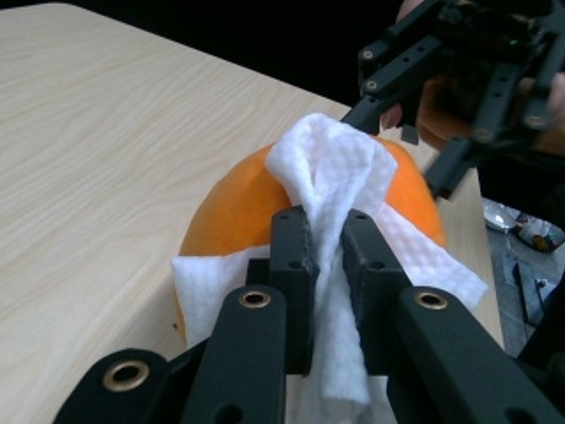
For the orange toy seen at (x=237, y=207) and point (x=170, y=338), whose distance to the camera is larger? Point (x=170, y=338) sits farther back.
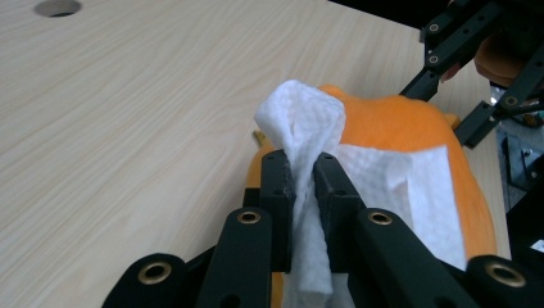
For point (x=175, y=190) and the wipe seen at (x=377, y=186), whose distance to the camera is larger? Point (x=175, y=190) sits farther back.
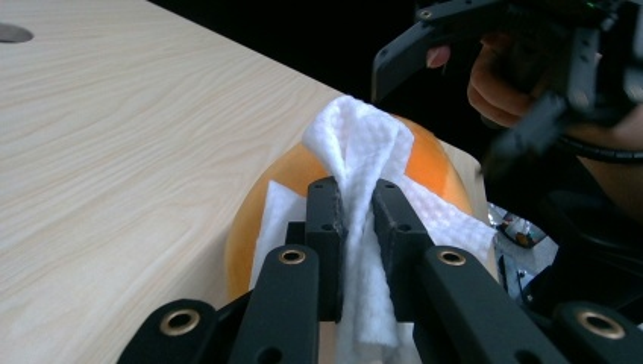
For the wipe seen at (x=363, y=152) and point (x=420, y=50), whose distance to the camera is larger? Point (x=420, y=50) sits farther back.
